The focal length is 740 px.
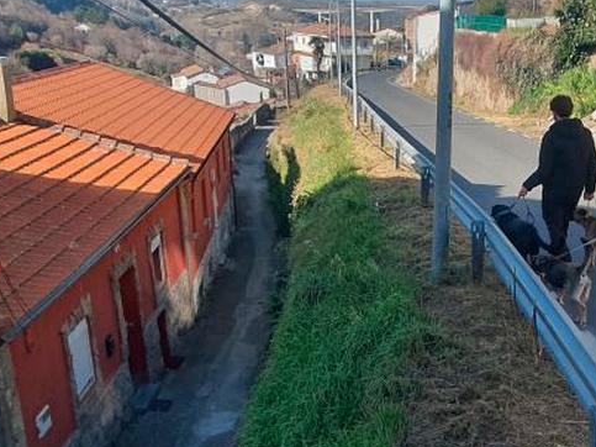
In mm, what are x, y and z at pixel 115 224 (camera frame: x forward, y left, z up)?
(11042, 2404, -30)

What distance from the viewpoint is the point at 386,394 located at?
5261mm

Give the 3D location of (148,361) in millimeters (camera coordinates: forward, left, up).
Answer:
(13011, 2361, -2284)

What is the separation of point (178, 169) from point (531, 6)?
40500 millimetres

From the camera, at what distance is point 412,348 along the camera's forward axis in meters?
5.73

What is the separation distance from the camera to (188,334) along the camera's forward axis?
15.7 m

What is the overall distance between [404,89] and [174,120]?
28522 mm

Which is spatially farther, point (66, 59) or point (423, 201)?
point (66, 59)

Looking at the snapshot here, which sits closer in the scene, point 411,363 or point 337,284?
point 411,363

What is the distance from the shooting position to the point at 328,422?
549cm

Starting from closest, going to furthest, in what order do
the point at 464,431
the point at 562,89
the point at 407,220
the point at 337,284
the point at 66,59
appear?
the point at 464,431
the point at 337,284
the point at 407,220
the point at 562,89
the point at 66,59

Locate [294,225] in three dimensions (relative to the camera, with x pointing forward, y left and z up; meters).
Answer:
(16.22, 0.02, -0.05)

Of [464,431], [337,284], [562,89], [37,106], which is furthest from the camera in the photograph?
[562,89]

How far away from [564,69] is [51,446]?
22.6 metres

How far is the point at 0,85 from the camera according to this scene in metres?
14.7

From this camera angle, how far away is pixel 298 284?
384 inches

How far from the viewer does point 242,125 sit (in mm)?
48430

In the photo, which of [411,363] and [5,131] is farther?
[5,131]

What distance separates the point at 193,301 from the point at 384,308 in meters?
10.2

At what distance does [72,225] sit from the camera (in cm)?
1061

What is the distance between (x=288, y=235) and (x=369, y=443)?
1543 cm

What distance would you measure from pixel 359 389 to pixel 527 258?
83.9 inches

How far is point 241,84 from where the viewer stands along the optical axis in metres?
83.1
